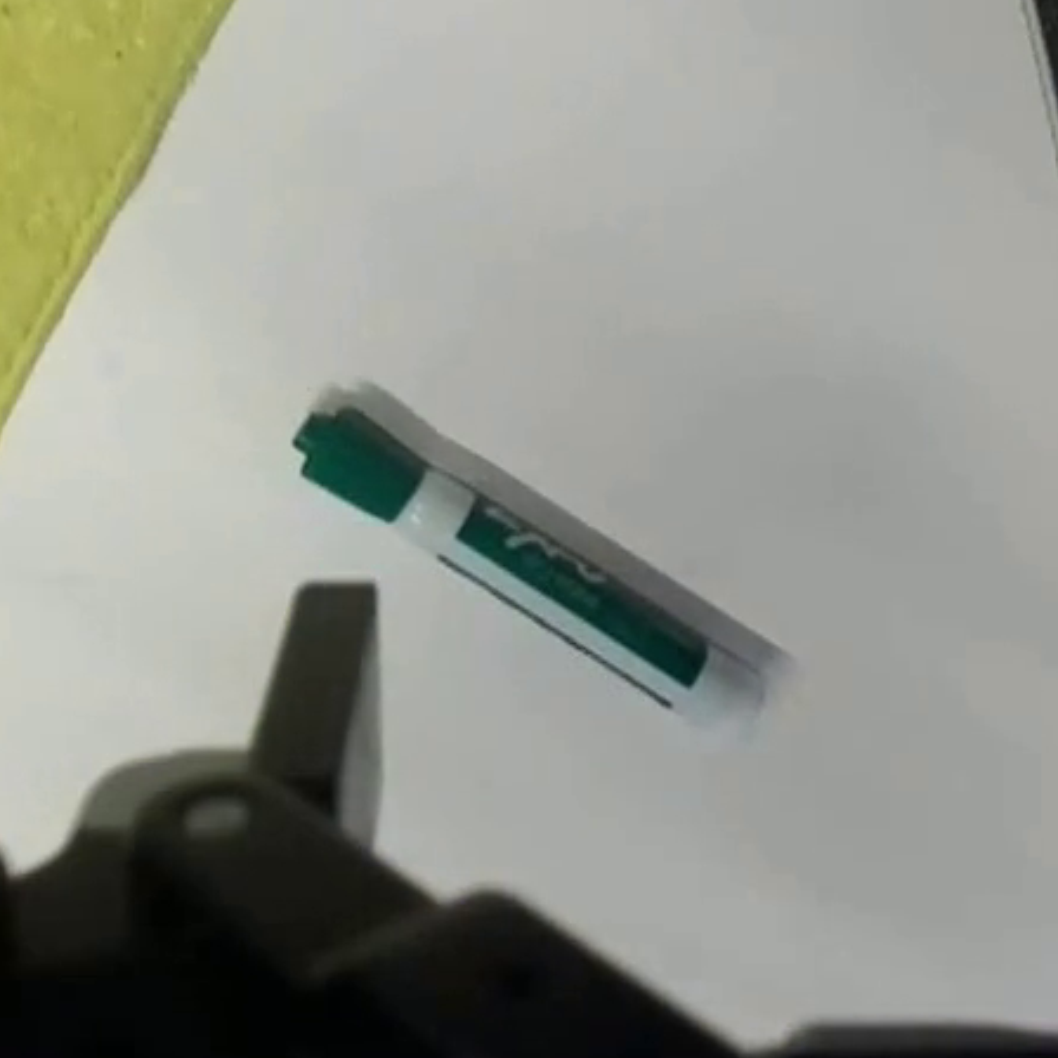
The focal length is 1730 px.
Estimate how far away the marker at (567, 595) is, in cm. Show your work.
Physical size ≈ 12.2 cm
Opposite edges: (302, 425), (751, 713)
Size in pixels = √((751 − 302)² + (713 − 425)²) = 533 px
Distance = focal length × physical size / size in pixels = 1730 × 12.2 / 533 = 39.6 cm
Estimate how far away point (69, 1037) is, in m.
0.111
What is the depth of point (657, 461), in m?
0.387
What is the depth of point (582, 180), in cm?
36.7
